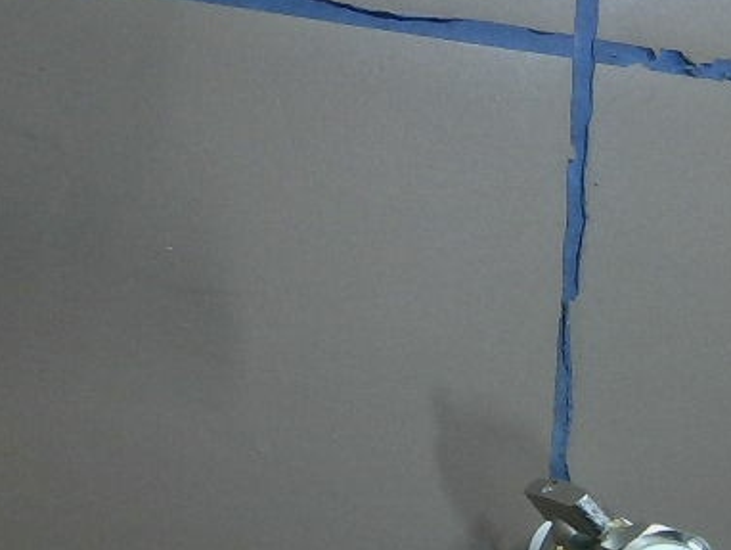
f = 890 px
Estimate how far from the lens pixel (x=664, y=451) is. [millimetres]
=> ~347 mm
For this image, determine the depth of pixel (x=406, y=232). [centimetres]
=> ~34.5 cm
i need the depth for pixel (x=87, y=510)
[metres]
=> ~0.315 m
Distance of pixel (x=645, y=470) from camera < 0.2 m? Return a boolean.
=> false
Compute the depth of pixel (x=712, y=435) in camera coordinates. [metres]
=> ~0.351 m
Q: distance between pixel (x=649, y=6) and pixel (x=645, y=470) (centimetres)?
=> ~19.2 cm
